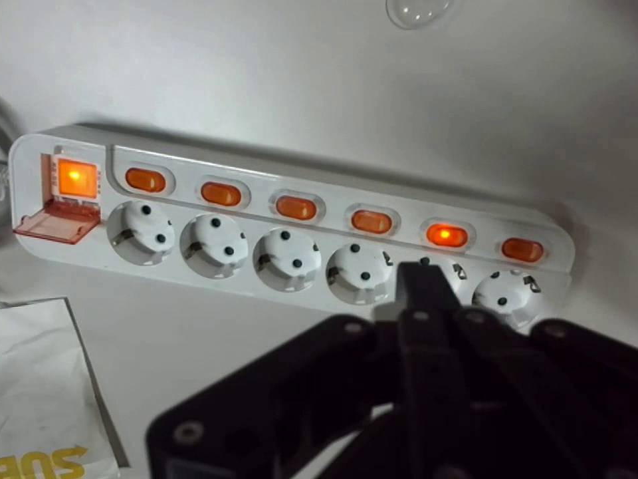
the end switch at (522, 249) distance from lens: 268 millimetres
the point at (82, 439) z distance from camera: 377 millimetres
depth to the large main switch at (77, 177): 277 millimetres
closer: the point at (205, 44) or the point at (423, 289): the point at (423, 289)
